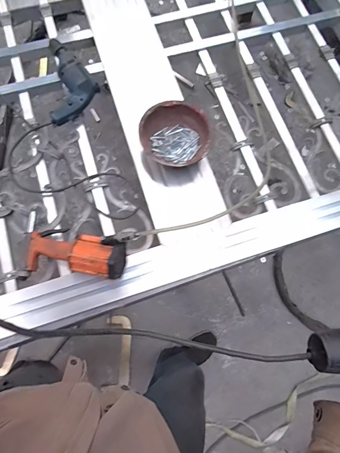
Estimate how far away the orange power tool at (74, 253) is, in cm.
74.1
